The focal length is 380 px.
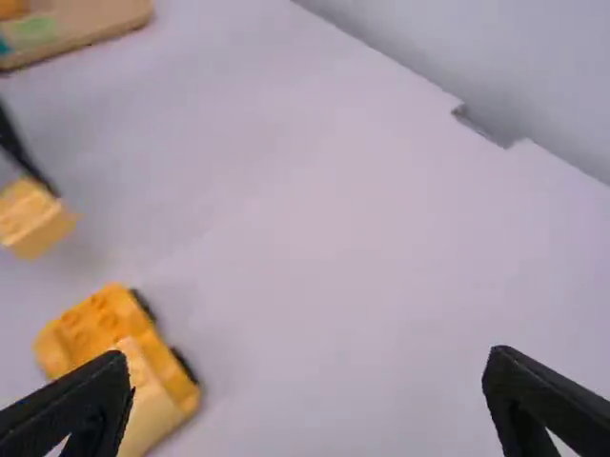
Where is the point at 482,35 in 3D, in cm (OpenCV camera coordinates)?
(17.2, -19.3, 36.1)

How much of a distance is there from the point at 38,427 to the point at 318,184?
26.7 cm

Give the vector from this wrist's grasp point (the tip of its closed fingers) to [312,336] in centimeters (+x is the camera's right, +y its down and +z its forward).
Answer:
(0.3, 3.2, 14.7)

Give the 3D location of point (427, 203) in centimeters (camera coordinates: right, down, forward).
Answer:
(10.0, -2.5, 30.8)

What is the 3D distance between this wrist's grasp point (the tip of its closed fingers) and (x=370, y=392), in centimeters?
14.8

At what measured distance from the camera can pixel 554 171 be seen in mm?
337

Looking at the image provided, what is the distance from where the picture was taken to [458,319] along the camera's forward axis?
0.253 meters

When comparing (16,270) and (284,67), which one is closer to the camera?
(16,270)

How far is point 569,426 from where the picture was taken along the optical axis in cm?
6.5

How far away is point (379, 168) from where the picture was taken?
328 millimetres

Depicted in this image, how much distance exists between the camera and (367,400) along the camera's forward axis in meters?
0.222

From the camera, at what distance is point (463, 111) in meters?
0.382

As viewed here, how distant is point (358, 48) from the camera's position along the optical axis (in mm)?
436

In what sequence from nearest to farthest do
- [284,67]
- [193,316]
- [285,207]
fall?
[193,316] → [285,207] → [284,67]

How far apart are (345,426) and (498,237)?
18.5 centimetres

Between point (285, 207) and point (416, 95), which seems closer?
point (285, 207)

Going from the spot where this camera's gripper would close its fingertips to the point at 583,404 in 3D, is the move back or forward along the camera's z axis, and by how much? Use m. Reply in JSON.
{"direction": "back", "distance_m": 0.032}

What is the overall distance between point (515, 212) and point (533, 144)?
0.314ft

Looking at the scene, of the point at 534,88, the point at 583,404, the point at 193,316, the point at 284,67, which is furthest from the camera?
the point at 284,67

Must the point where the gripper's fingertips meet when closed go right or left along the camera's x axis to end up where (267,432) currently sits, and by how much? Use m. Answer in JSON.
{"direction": "left", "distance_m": 0.023}

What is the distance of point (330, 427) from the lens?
0.213m

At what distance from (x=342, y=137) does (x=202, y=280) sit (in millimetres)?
184

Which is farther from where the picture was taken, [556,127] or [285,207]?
[556,127]

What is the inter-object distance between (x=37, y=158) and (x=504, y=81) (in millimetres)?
439

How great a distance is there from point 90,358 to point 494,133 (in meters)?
0.382

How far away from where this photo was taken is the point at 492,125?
0.375 meters

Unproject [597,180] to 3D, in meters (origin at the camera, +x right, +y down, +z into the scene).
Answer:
(0.262, -0.048, 0.334)
